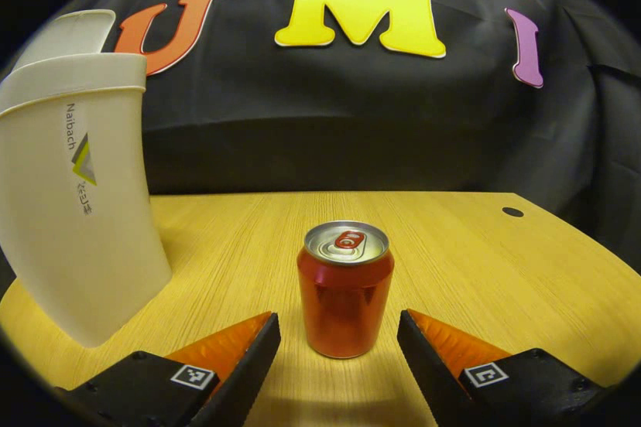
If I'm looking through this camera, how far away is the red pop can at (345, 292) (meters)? 0.137 m
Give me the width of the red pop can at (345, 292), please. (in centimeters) 5.7 cm
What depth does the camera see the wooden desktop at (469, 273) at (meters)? 0.289 m
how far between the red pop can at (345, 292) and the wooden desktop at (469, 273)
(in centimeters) 22.7 cm
